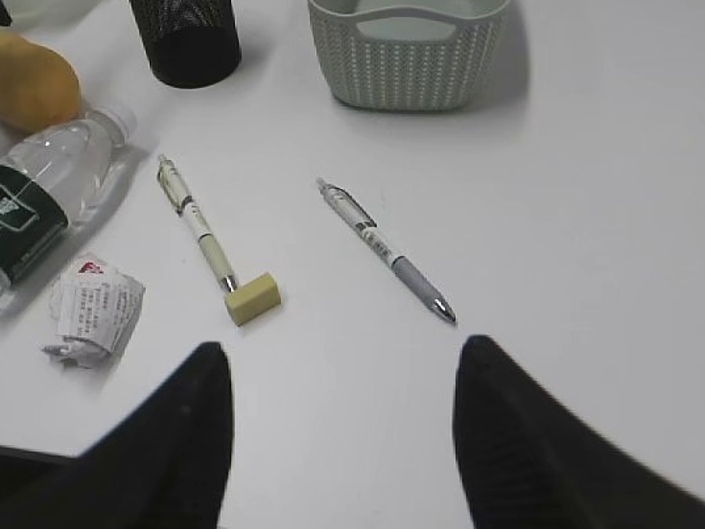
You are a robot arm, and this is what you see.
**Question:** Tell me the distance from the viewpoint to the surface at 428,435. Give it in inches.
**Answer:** 13.8

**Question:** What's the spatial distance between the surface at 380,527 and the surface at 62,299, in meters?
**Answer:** 0.215

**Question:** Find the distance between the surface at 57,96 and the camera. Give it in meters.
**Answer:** 0.467

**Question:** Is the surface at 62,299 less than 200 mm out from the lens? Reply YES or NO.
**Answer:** NO

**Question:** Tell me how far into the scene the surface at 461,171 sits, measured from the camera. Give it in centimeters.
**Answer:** 46.5

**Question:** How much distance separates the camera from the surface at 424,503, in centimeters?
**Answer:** 32.8

